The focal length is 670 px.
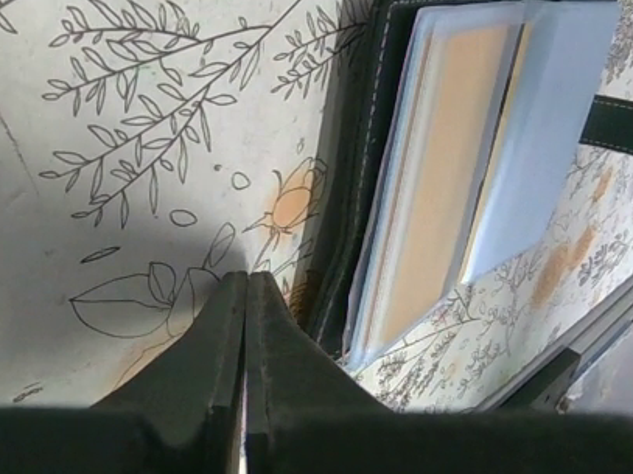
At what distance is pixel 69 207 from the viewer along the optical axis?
0.11m

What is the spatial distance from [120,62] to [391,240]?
0.293ft

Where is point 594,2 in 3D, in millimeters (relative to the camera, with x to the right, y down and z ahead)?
(89, -76, 220)

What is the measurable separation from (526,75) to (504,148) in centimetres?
2.4

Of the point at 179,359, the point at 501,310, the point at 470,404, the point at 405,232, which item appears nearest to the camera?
the point at 179,359

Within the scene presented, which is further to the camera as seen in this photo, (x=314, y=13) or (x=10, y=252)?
(x=314, y=13)

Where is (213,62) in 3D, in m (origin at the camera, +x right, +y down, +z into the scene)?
(-0.019, -0.031, 0.118)

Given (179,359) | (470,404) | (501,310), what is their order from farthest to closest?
(470,404) → (501,310) → (179,359)

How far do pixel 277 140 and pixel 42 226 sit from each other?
55 millimetres

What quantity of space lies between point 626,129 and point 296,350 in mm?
215

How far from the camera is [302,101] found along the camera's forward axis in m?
0.14

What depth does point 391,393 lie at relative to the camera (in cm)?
25.6

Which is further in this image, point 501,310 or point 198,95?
point 501,310

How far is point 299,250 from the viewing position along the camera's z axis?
16.7 cm

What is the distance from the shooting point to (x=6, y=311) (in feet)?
0.35

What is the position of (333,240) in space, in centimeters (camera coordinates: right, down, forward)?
(0.4, 0.1, 17.7)

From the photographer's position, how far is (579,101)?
251 millimetres

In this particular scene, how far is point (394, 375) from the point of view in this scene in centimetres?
25.1

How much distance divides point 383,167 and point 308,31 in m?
0.04

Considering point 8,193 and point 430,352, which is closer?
point 8,193

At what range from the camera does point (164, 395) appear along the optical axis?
0.08 m

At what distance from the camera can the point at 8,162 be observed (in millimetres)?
95
